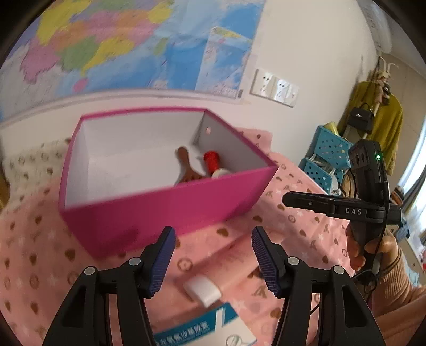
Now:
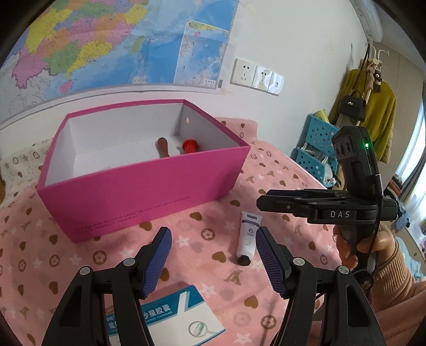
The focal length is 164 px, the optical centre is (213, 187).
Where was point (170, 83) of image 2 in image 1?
[192, 90]
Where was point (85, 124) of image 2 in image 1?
[101, 127]
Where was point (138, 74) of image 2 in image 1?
[160, 78]
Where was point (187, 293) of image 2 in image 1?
[223, 309]
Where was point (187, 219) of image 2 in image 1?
[215, 235]
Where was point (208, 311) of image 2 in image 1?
[242, 325]
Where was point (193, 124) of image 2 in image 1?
[213, 134]
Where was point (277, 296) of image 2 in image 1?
hidden
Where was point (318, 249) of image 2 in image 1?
[330, 262]
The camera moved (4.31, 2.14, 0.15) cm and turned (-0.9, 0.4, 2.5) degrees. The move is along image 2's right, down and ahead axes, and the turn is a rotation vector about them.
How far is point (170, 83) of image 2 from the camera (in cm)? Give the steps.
In image 1: (192, 90)
Lens distortion: too large to triangulate
Depth by eye: about 34.2 cm
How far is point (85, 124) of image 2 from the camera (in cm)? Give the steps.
In image 1: (101, 127)
Lens distortion: too large to triangulate
Depth by eye: about 25.3 cm
